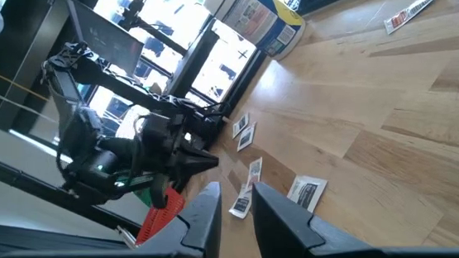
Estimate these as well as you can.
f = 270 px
How far is the white packet located at x=239, y=208 from where the fingertips are?
1) 55.5 centimetres
2) 33.5 centimetres
2
